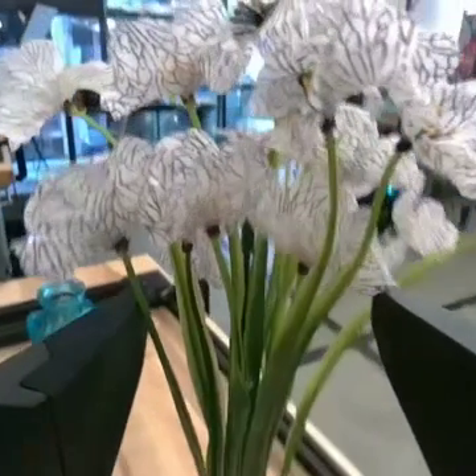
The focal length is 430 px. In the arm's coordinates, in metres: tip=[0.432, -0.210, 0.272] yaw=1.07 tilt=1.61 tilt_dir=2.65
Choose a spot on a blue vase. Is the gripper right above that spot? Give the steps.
Blue vase: pixel (64, 302)
Going straight down, the gripper lands: below the image
Error right in the image ≈ -0.167 m
Error up in the image ≈ 0.270 m
Image right, in the arm's axes = (cos(yaw), sin(yaw)) = (cos(1.07), sin(1.07)) = (0.480, 0.877)
Image up, in the arm's axes = (-sin(yaw), cos(yaw)) = (-0.877, 0.480)
Move = error right × image right + error up × image up = -0.167 × (0.480, 0.877) + 0.270 × (-0.877, 0.480) = (-0.317, -0.017) m
Target = tip + move = (0.432, -0.210) + (-0.317, -0.017) = (0.115, -0.227) m
Length of the move = √((-0.317)² + (-0.017)²) = 0.317 m
Lined up (within 0.02 m)? 0.317 ≥ 0.02, so no
